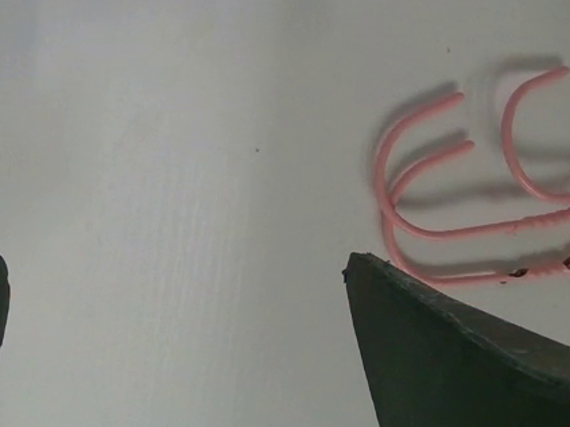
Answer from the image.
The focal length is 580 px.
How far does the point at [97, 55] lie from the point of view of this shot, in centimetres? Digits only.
19.7
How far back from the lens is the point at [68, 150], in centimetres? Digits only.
19.7
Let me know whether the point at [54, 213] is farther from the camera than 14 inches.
Nope
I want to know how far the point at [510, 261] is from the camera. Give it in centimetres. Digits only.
27.2
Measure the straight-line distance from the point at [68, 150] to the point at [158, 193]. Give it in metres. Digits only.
0.037
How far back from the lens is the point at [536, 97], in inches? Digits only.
10.5
